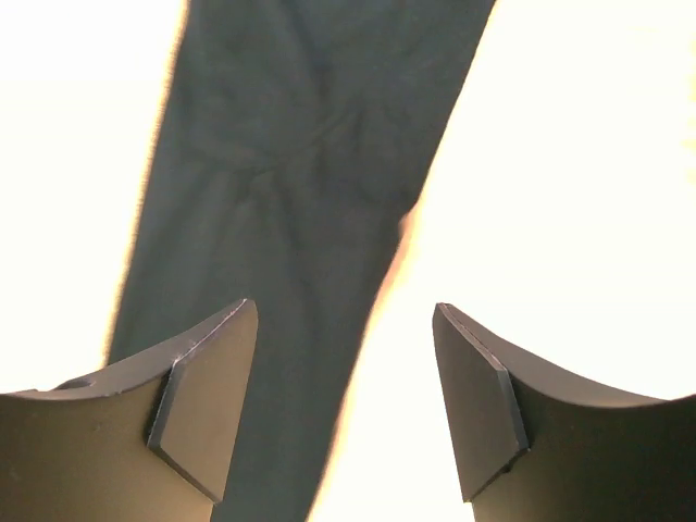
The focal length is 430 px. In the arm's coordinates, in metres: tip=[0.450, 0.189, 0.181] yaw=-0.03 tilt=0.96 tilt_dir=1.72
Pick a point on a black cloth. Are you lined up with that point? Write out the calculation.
Black cloth: at (308, 109)
Spot straight below the gripper: (404, 299)
Error right in the picture ~ -0.076 m
Error up in the picture ~ 0.151 m
Picture right, in the arm's axes = (cos(yaw), sin(yaw)) = (cos(-0.03), sin(-0.03)) = (1.000, -0.030)
Picture up, in the arm's axes = (-sin(yaw), cos(yaw)) = (0.030, 1.000)
Move = error right * picture right + error up * picture up = -0.076 * (1.000, -0.030) + 0.151 * (0.030, 1.000) = (-0.071, 0.153) m
Target = tip + move = (0.450, 0.189) + (-0.071, 0.153) = (0.379, 0.342) m
Distance to move = sqrt((-0.071)**2 + 0.153**2) = 0.169 m
Lined up (within 0.02 m)? 0.169 >= 0.02, so no
